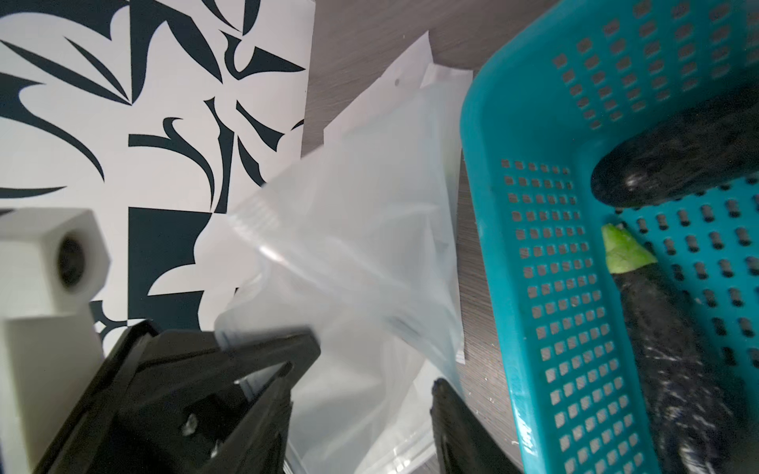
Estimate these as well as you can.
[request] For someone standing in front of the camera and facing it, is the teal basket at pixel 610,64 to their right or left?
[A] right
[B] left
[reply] B
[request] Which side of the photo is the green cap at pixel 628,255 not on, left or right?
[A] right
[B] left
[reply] B
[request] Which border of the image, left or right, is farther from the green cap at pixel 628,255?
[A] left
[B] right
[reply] A
